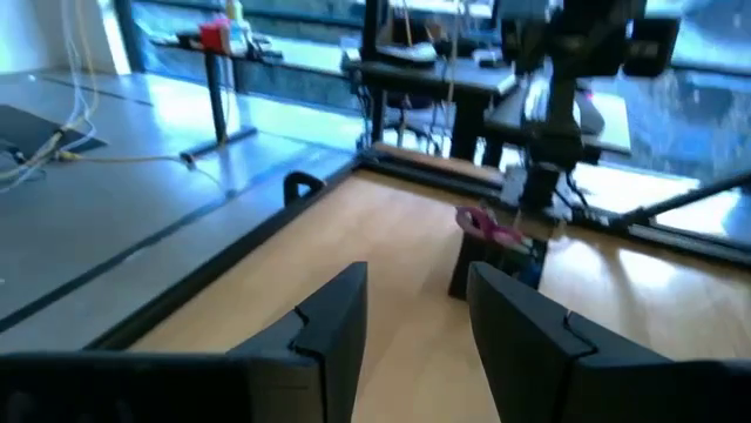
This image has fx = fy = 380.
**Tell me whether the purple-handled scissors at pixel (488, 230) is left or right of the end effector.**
Right

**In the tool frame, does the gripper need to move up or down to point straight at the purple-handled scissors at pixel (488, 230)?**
Down

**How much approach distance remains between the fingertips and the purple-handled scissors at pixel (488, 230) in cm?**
31.1 centimeters

